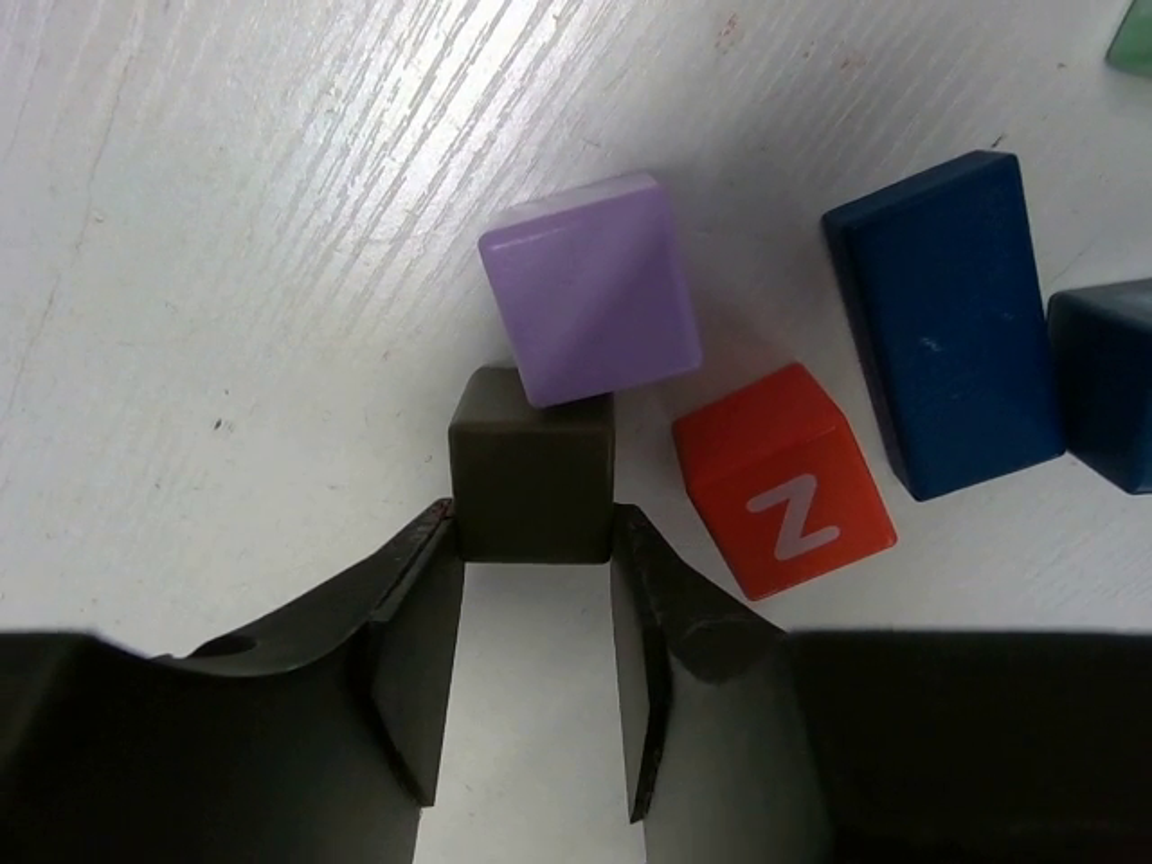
If a card slides sideways across the lens and the lilac block seen at (582, 261) is still visible after the blue block seen at (933, 261) is hidden, which side did the card come from, right or left?
Right
If the red block seen at (778, 481) and the dark block seen at (530, 467) were packed in a box in reverse order from how the photo shows them, which side would the red block seen at (778, 481) be on, right or left?
Left
So that the arms' paths don't cross, which object should the left-hand arm in the image handle, the dark block seen at (530, 467) or the red block seen at (778, 481)?
The dark block
Would pulling the blue block seen at (933, 261) to the left bring it closer to the centre of the photo?
Yes
Cropping in from just one edge, from which edge, top or bottom, would the lilac block seen at (582, 261) survive longer than the dark block seen at (530, 467)?
Bottom
